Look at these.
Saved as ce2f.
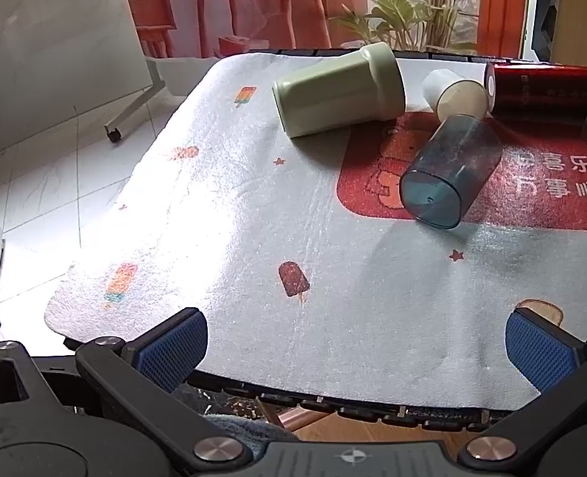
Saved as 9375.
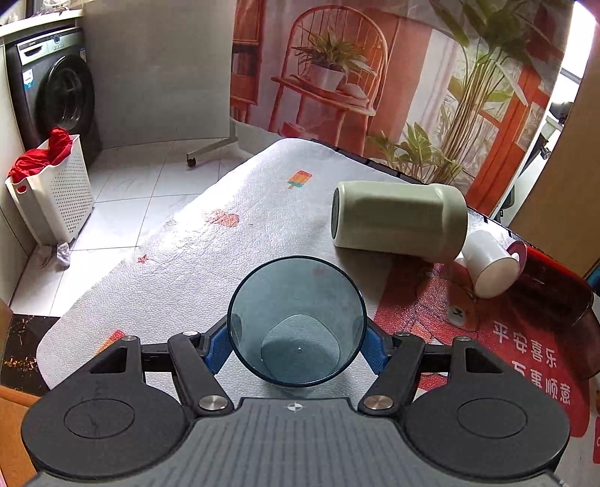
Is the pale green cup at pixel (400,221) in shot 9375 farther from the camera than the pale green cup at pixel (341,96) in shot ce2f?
no
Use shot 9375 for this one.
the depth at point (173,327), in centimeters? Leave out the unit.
20.9
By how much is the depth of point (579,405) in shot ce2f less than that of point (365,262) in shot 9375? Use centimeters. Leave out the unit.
22.2
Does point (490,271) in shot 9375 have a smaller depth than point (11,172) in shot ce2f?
yes
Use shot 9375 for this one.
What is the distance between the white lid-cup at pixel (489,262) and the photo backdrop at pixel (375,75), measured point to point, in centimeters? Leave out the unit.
74.1
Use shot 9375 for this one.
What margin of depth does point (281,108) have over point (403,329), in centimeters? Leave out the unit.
78.0
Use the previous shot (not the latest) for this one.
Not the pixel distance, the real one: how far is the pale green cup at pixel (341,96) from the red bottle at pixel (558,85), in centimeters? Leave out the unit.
25.1
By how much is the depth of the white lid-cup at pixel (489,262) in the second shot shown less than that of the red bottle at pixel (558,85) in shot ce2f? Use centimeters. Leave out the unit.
19.9
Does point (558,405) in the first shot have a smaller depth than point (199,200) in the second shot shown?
yes
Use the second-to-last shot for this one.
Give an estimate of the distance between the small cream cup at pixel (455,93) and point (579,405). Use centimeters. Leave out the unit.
43.8
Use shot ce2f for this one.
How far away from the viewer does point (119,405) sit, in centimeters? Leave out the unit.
7.8
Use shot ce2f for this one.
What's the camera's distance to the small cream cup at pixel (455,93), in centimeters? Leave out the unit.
44.7
